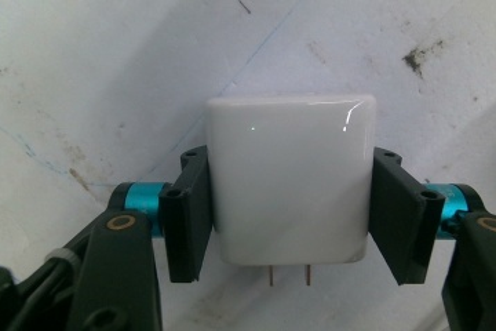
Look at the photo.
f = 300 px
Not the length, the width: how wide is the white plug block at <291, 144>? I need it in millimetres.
About 41 mm.
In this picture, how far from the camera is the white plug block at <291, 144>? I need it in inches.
3.0 in or so.
